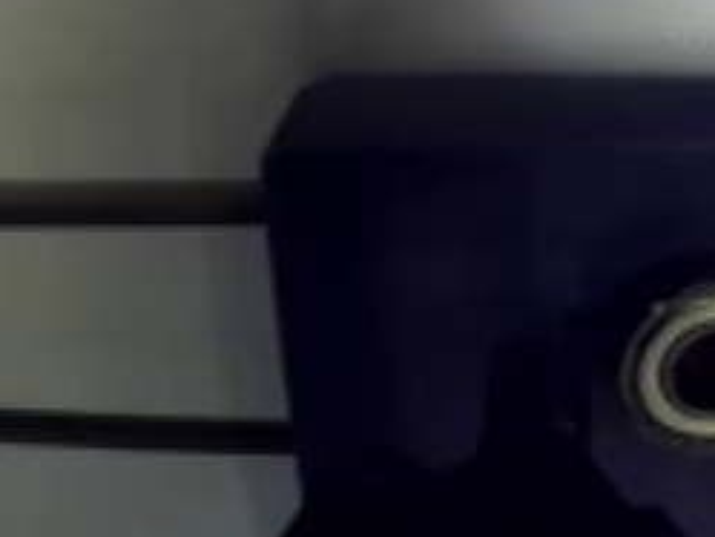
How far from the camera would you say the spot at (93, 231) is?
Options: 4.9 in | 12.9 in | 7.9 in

7.9 in

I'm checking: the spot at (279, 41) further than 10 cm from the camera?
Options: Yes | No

Yes

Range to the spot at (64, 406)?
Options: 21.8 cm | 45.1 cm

21.8 cm

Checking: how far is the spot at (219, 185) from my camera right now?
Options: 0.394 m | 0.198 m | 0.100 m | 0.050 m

0.198 m

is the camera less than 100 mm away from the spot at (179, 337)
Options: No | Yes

No

